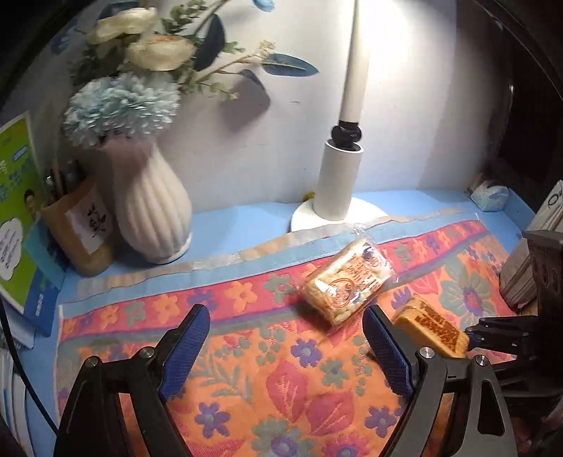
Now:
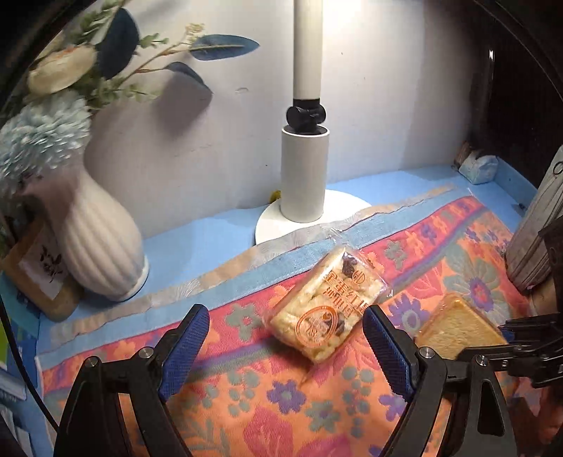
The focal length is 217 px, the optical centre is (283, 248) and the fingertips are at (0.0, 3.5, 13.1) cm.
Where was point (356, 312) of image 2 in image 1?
[369, 287]
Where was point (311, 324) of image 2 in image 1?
[335, 290]
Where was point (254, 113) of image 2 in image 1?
[302, 124]
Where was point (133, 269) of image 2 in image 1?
[182, 238]
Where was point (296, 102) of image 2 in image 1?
[341, 122]
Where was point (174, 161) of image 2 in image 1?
[228, 153]
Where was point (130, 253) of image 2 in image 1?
[183, 223]
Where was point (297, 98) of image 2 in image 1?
[341, 120]
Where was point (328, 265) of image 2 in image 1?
[352, 249]
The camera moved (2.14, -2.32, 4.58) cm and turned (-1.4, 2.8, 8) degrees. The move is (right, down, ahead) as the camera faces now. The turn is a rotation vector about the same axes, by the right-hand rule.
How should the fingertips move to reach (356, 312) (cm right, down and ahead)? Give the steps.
Match in image 1: (369, 287)
Lens distortion: small
With the camera's turn undone = (369, 287) rotated by (1.4, -2.8, -8) degrees = (361, 270)
Parallax in y = 270 - 312 = -42 px
Pixels from centre = 270 - 248 = 22 px
Depth = (focal length * move down - pixels from centre * move ahead) / parallax = (217 * (-2.32) - 22 * 4.58) / (-42) = (-503.44 - 100.76) / (-42) = -604.2 / (-42) = 14.4 cm
Right of the camera ≈ 5.3 cm
Down from the camera ≈ 4.5 cm
From the fingertips = (right, down, depth) - fingertips = (5.3, 4.5, 14.4) - (0.0, 3.5, 13.1) = (5.3, 1.0, 1.3) cm
Would closing now pinch that exact spot? no
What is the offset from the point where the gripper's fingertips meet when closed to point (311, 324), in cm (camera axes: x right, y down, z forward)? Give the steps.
Match in image 1: (335, 290)
Lens distortion: small
With the camera's turn undone = (335, 290) rotated by (1.4, -2.8, -8) degrees = (329, 277)
Parallax in y = 277 - 324 = -47 px
Pixels from centre = 277 - 248 = 29 px
Depth = (focal length * move down - pixels from centre * move ahead) / parallax = (217 * (-2.32) - 29 * 4.58) / (-47) = (-503.44 - 132.82) / (-47) = -636.26 / (-47) = 13.5 cm
Right of the camera ≈ 1.8 cm
Down from the camera ≈ 5.0 cm
From the fingertips = (right, down, depth) - fingertips = (1.8, 5.0, 13.5) - (0.0, 3.5, 13.1) = (1.8, 1.5, 0.4) cm
Would closing now pinch that exact spot? maybe
